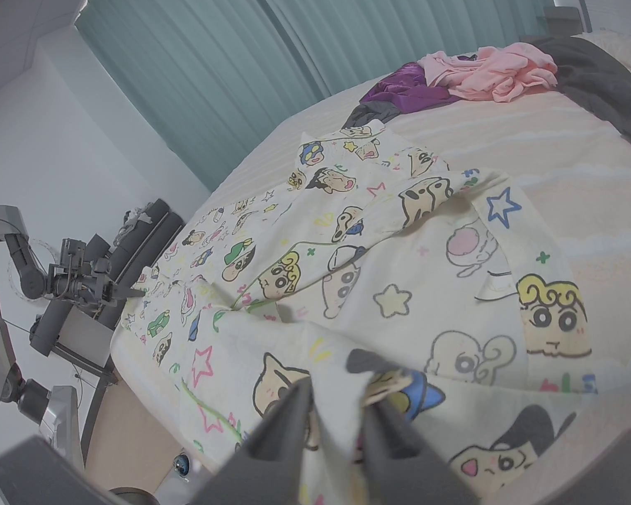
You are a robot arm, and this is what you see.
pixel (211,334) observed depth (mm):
125
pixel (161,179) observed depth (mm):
1765
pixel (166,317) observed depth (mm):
241
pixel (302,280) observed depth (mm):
169
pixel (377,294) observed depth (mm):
127
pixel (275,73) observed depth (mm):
1269
